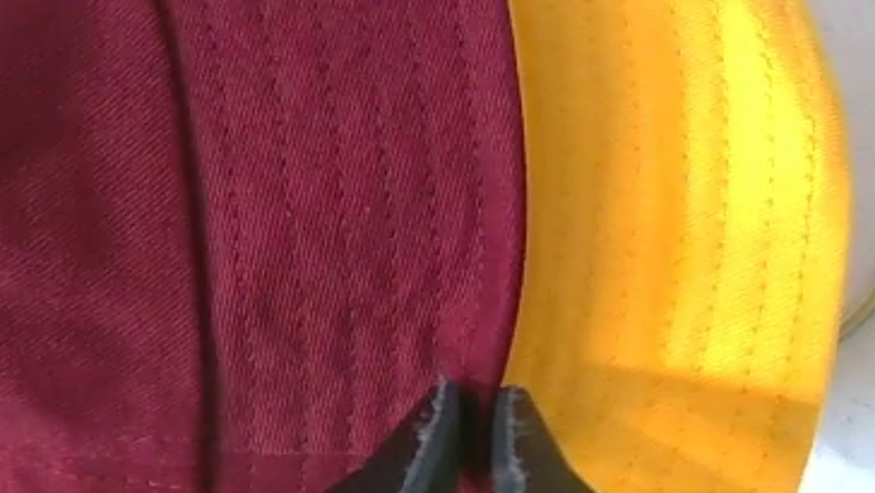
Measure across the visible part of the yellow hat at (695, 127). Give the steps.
Actual size: about 4.9 cm
Opposite edges: (528, 148), (838, 110)
Apparent size = sqrt((838 - 528)^2 + (148 - 110)^2) = 312 px
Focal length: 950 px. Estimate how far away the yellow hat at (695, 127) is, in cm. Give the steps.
Distance = focal length * actual size / apparent size = 950 * 4.9 / 312 = 14.9 cm
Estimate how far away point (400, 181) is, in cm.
13.8
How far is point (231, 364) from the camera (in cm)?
14.3
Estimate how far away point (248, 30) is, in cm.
13.4
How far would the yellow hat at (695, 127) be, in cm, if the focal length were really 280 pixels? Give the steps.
Distance = focal length * actual size / apparent size = 280 * 4.9 / 312 = 4.4 cm
